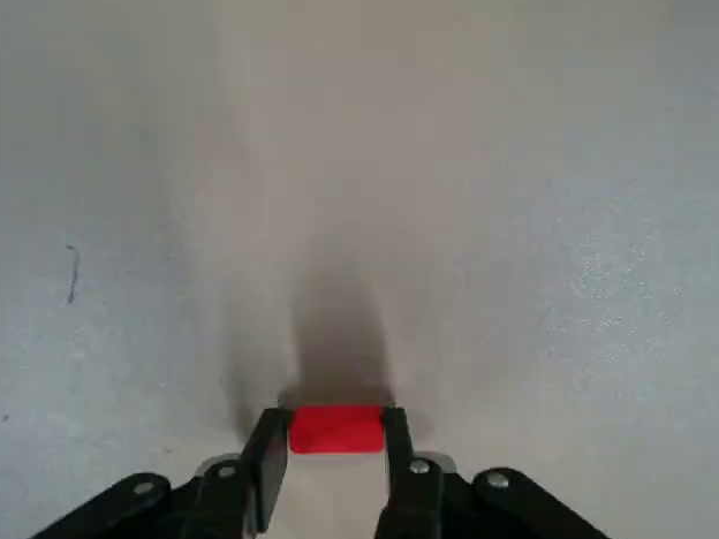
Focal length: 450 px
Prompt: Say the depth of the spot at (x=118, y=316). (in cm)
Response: Roughly 15.5 centimeters.

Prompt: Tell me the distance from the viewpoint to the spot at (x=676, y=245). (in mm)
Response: Roughly 145 millimeters.

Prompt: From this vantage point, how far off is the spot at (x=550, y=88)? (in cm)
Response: Roughly 13.8 centimeters.

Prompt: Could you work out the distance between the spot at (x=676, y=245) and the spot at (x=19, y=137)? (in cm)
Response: Roughly 21.8 centimeters.

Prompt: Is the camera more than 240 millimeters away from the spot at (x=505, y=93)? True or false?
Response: False.

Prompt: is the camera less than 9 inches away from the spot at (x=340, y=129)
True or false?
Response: True.

